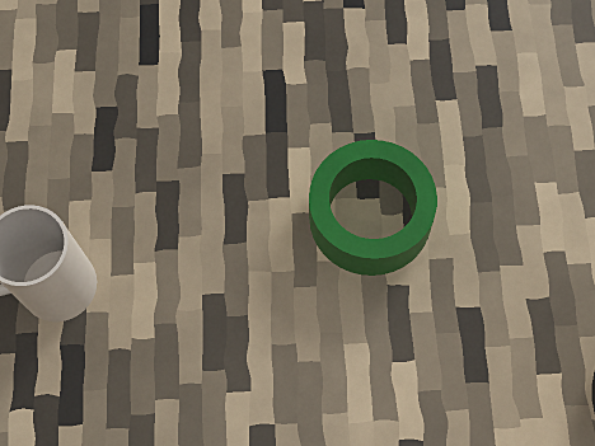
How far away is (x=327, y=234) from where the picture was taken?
0.831m

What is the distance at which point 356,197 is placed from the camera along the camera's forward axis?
35.22 inches

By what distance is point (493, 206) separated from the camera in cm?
88.9

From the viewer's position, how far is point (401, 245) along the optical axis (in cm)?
82.6

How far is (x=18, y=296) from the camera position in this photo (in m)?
0.794

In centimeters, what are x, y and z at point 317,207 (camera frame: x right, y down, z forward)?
(1.7, -1.3, 84.0)

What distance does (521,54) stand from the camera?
944mm

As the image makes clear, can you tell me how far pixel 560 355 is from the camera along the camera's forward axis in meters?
0.839

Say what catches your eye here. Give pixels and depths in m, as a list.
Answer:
- mug (29, 257): 0.861 m

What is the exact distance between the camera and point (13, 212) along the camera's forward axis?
0.781 metres
